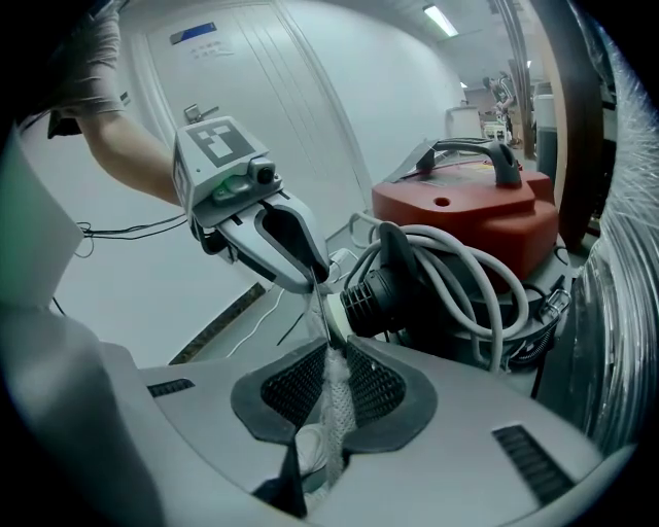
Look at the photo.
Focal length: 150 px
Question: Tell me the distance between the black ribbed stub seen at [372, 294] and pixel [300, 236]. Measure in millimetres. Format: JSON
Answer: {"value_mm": 100}

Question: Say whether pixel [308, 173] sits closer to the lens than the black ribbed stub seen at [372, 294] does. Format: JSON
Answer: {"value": false}

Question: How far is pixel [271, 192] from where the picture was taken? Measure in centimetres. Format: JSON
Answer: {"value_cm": 16.1}

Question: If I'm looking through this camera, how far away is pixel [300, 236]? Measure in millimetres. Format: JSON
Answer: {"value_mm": 169}

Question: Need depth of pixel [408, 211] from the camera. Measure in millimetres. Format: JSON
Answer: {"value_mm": 124}

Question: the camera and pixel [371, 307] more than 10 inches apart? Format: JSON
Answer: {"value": false}

